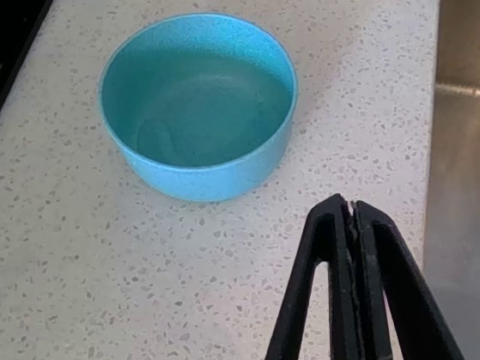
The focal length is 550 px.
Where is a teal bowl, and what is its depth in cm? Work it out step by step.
Position in the image: (197, 90)
Endpoints: (100, 107), (294, 107)
Span in pixels = 294 − 100 = 194 px
Physical span ≈ 12.3 cm
Distance = focal length × physical span ÷ span in pixels = 550 × 12.3 ÷ 194 = 34.9 cm
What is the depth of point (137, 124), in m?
0.37
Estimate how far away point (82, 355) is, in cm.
32.2
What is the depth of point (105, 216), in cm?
35.9
